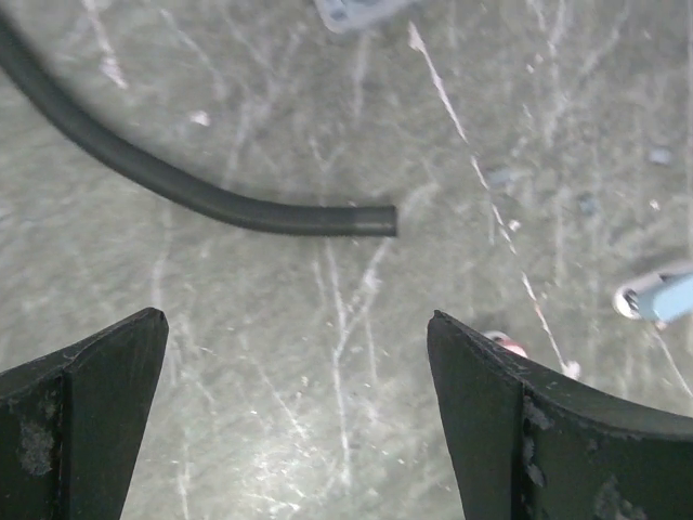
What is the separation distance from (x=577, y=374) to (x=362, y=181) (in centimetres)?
23.1

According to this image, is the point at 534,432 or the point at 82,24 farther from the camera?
the point at 82,24

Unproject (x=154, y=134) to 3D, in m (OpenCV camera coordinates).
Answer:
(-0.152, -0.099, 0.359)

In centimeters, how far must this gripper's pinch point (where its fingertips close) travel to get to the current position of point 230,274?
23.1

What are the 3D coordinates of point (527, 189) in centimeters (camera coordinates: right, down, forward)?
(14.2, -5.6, 37.7)

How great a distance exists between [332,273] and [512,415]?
0.287 m

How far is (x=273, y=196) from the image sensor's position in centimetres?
36.6

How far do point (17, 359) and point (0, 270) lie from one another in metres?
0.074

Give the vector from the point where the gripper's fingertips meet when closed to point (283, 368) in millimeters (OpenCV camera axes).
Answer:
(-35, 69, 223)

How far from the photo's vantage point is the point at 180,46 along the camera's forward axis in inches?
14.07

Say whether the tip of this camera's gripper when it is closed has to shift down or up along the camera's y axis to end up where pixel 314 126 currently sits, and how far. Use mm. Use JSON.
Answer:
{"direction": "up", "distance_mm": 123}

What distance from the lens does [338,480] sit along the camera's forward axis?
0.378 m

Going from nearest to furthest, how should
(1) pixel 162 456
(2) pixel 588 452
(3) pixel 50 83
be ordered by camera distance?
(2) pixel 588 452 → (3) pixel 50 83 → (1) pixel 162 456

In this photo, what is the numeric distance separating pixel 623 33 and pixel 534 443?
406mm

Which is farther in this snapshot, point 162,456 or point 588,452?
point 162,456

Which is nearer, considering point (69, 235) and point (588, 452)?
point (588, 452)

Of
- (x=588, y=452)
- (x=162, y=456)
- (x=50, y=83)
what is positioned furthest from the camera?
(x=162, y=456)

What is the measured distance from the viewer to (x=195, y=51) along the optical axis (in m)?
0.358

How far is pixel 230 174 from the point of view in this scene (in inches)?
14.32

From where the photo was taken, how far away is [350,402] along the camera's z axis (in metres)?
0.376

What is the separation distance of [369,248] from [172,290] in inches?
6.32

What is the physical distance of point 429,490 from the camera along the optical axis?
1.254 feet

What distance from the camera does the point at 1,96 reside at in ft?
1.150

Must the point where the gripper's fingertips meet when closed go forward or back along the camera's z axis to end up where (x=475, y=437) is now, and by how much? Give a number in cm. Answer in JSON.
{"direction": "back", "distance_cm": 4.0}

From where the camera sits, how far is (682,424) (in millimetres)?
70

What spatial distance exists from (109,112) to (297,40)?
0.518 ft

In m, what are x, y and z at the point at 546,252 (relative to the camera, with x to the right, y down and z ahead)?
(0.157, -0.005, 0.380)
